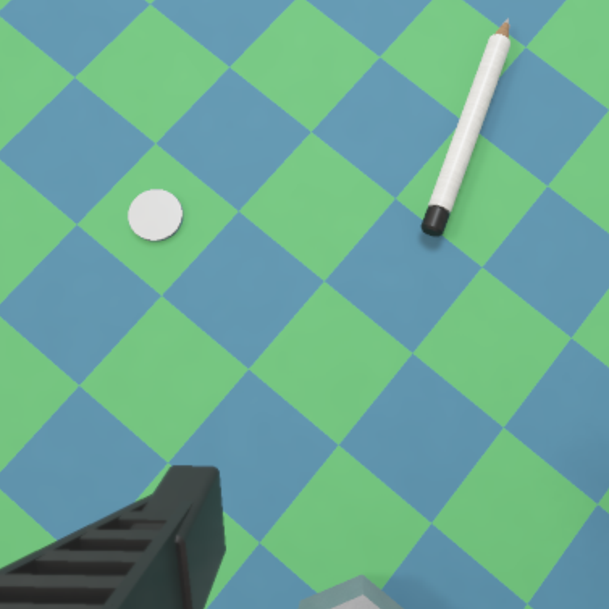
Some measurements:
[request] Give the end-effector-frame move to the pen, all three parts.
[reply] Right: 23mm / up: 57mm / forward: 144mm
[request] Give the end-effector-frame move to the coin, all three parts.
[reply] Left: 91mm / up: 28mm / forward: 131mm
[request] teleop check: sideways distance from claw to the surface at <301, 470>?
[reply] Left: 36mm
[request] Teleop check — nudging the hand 200mm forward, would it still be short of the surface at <301, 470>?
[reply] No
